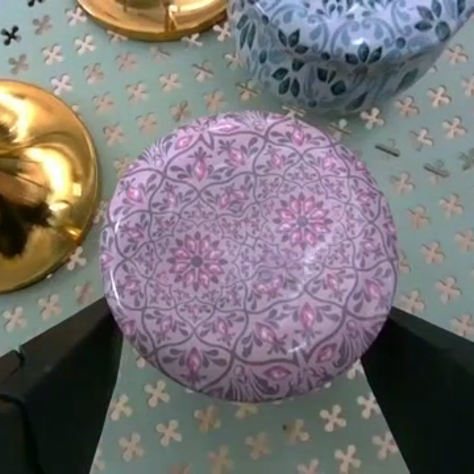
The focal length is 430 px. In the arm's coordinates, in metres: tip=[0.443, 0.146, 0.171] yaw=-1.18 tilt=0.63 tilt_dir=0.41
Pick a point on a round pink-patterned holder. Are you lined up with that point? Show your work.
Round pink-patterned holder: at (249, 254)
Spot straight below the gripper: (242, 315)
Gap right in the image ≈ 0.000 m
Gap up in the image ≈ 0.008 m
Image right, in the arm's axes = (cos(yaw), sin(yaw)) = (cos(-1.18), sin(-1.18)) = (0.381, -0.925)
Image up, in the arm's axes = (-sin(yaw), cos(yaw)) = (0.925, 0.381)
Move = gap right × image right + gap up × image up = 0.000 × (0.381, -0.925) + 0.008 × (0.925, 0.381) = (0.007, 0.003) m
New position = tip + move = (0.443, 0.146) + (0.007, 0.003) = (0.450, 0.149) m
Length of the move = √(0.007² + 0.003²) = 0.008 m
Lined up (within 0.02 m)? 0.008 < 0.02, so yes
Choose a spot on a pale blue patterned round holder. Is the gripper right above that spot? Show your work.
Pale blue patterned round holder: at (335, 53)
Spot straight below the gripper: (242, 315)
Gap right in the image ≈ 0.021 m
Gap up in the image ≈ 0.056 m
Image right, in the arm's axes = (cos(yaw), sin(yaw)) = (cos(-1.18), sin(-1.18)) = (0.381, -0.925)
Image up, in the arm's axes = (-sin(yaw), cos(yaw)) = (0.925, 0.381)
Move = gap right × image right + gap up × image up = 0.021 × (0.381, -0.925) + 0.056 × (0.925, 0.381) = (0.060, 0.002) m
New position = tip + move = (0.443, 0.146) + (0.060, 0.002) = (0.503, 0.148) m
Length of the move = √(0.060² + 0.002²) = 0.060 m
Lined up (within 0.02 m)? 0.060 ≥ 0.02, so no
